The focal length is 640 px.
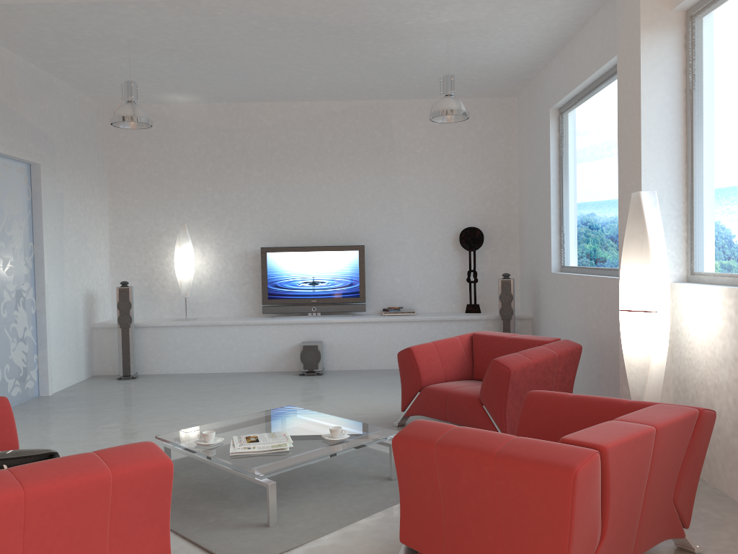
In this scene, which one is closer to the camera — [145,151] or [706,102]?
[706,102]

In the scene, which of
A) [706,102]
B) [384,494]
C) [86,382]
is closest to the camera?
[384,494]

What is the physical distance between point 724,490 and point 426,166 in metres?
5.71

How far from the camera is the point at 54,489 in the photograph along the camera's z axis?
2.19 metres

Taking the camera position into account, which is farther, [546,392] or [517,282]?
[517,282]

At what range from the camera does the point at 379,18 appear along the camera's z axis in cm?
560

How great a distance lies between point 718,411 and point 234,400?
14.3 ft

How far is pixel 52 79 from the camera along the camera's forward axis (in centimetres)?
711

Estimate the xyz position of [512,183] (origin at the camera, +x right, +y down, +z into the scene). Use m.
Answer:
(1.93, -1.25, 8.56)

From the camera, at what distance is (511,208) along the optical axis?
28.1 feet

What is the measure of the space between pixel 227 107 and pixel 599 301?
17.9ft

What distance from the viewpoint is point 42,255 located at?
6.80 metres

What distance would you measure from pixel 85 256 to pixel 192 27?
136 inches

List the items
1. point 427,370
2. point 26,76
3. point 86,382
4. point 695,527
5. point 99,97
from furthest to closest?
point 99,97 > point 86,382 > point 26,76 > point 427,370 > point 695,527

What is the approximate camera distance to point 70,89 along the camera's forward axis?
753 centimetres

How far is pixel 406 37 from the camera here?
6.12 m

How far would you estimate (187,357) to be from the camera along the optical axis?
8.03 metres

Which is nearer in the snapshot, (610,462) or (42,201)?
(610,462)

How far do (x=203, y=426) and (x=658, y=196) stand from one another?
343 centimetres

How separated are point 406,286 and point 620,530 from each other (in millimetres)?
6236

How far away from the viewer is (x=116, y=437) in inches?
203

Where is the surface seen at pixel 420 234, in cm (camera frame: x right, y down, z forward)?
(69, -57, 859)

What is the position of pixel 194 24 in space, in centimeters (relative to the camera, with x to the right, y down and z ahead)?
(-154, -223, 565)
